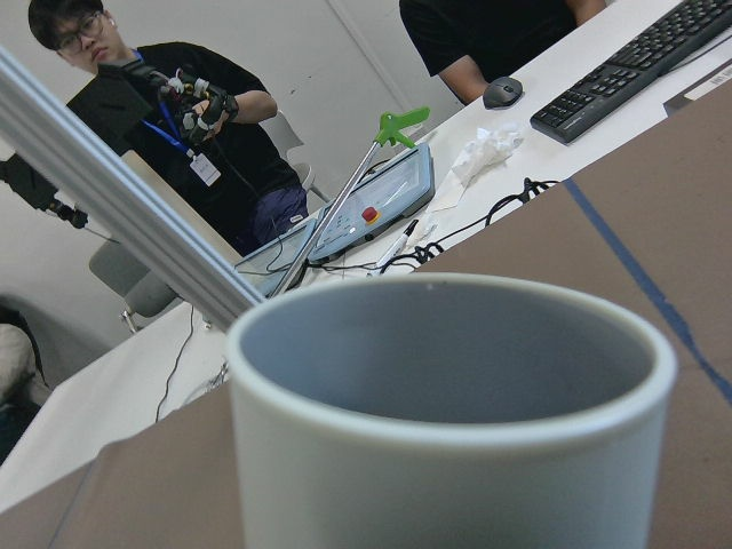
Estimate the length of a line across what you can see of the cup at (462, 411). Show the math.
Real size ≈ 8.4 cm
Opposite edges: (232, 411), (665, 411)
Size in pixels = 665 - 232 = 433 px
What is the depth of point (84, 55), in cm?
146.1
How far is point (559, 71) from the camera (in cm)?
102.9
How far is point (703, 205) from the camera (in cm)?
43.1
